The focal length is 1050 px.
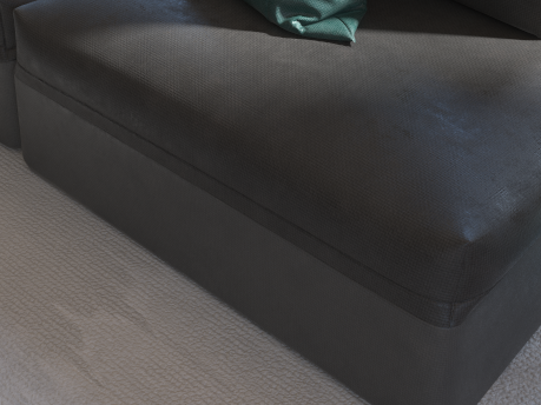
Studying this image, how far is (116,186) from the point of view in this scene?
73.6 inches

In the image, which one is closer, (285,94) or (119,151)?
(285,94)

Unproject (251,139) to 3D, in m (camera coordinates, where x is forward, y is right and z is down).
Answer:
(1.59, -0.03, -0.10)

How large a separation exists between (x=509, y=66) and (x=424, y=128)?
23 centimetres

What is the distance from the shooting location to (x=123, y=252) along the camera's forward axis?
189 centimetres

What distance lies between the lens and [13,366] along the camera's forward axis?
1.66 metres

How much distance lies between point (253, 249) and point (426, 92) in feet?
1.17

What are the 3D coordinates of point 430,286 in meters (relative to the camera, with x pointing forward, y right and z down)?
(1.43, 0.21, 0.11)

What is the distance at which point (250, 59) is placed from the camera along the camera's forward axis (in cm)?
169

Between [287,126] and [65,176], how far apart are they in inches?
23.0

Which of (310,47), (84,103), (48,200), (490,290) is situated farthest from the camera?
(48,200)

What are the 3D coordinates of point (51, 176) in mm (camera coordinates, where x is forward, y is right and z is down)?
(2022, -430, -52)

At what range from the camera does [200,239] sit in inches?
68.7

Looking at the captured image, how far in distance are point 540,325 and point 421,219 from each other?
43cm

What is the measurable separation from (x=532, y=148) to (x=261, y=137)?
392 millimetres

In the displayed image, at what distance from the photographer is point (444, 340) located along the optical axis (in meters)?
1.46

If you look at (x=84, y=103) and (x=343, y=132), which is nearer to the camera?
(x=343, y=132)

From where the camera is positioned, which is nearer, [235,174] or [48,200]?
[235,174]

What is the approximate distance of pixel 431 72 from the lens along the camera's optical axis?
1659 millimetres

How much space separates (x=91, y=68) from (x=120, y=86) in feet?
0.26

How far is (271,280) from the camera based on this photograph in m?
1.65

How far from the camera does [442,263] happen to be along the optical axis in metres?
1.41

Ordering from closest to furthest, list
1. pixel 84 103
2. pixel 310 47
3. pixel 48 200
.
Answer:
pixel 310 47
pixel 84 103
pixel 48 200
